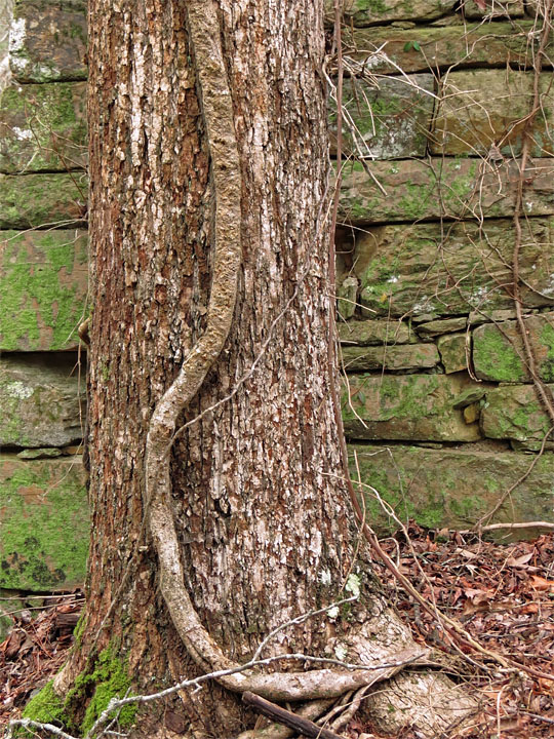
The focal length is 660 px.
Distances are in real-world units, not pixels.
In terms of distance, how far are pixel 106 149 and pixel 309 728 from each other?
70.1 inches

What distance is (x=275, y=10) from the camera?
6.53 feet

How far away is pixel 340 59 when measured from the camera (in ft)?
6.96

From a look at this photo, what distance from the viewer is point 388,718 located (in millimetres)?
1982

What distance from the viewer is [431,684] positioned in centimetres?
208

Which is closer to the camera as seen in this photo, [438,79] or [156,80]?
[156,80]

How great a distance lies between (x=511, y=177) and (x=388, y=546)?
1.85m

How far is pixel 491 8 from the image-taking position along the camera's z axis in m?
3.14

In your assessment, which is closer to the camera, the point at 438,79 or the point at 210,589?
the point at 210,589

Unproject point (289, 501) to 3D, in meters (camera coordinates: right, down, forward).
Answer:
(0.04, 0.40, 2.00)

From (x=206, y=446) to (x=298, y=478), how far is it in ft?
0.97

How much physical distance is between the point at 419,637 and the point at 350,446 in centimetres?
106

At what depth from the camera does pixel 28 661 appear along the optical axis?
2.78m

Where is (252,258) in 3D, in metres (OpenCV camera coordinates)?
(-0.07, -0.33, 1.98)

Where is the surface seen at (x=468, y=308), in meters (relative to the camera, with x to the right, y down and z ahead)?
(0.93, -0.30, 3.22)

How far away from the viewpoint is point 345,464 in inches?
84.5

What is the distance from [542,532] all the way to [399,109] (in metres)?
2.13

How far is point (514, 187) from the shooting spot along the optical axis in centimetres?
318

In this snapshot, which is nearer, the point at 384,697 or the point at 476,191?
the point at 384,697

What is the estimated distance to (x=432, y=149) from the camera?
3238 mm

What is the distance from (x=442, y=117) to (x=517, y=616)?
226 centimetres
